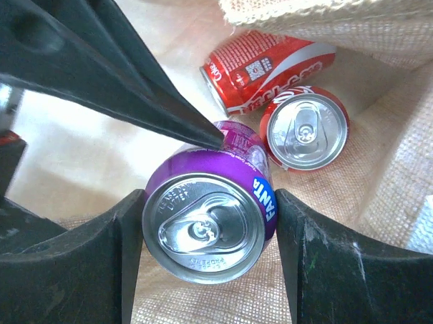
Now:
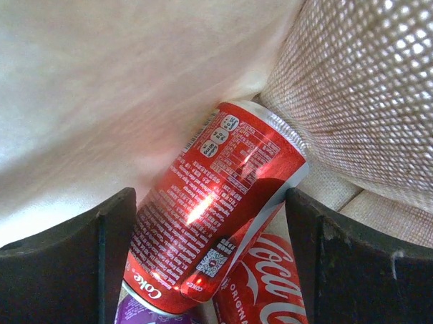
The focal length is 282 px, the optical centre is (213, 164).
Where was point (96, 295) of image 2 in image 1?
on the gripper
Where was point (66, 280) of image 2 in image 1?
on the gripper
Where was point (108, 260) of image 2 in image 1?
on the gripper
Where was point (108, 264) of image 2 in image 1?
on the gripper
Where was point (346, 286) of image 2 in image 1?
on the gripper
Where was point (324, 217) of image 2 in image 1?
on the gripper
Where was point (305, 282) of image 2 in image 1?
on the gripper
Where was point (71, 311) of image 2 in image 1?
on the gripper
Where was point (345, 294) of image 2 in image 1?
on the gripper
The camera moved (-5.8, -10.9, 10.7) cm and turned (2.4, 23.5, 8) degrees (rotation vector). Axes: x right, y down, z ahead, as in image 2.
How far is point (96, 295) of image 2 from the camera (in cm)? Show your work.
Match in image 1: it moves with the camera, so can't triangulate
Depth by eye ≈ 9.8 cm
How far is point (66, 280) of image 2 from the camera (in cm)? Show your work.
Match in image 1: it moves with the camera, so can't triangulate
Depth by eye ≈ 7.9 cm
